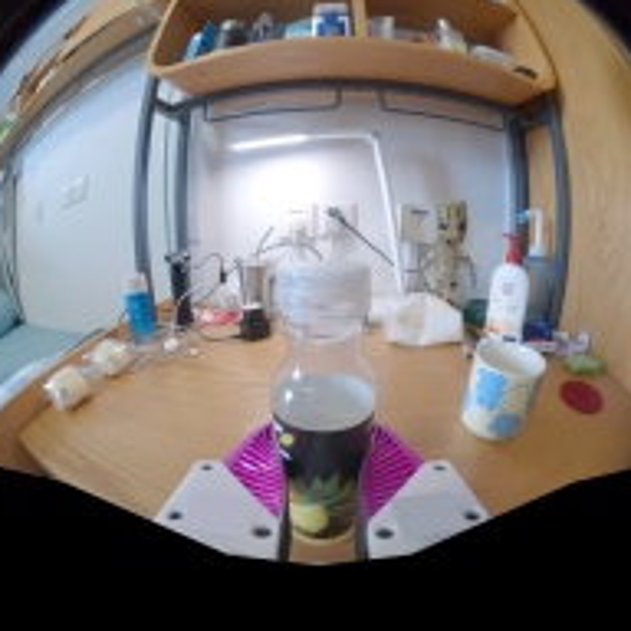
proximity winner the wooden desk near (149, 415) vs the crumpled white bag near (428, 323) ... The wooden desk.
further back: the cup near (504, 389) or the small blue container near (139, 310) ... The small blue container.
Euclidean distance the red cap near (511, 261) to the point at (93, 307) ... 123 cm.
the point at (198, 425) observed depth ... 28 cm.
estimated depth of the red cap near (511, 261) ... 41 cm.
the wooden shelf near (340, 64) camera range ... 37 cm.
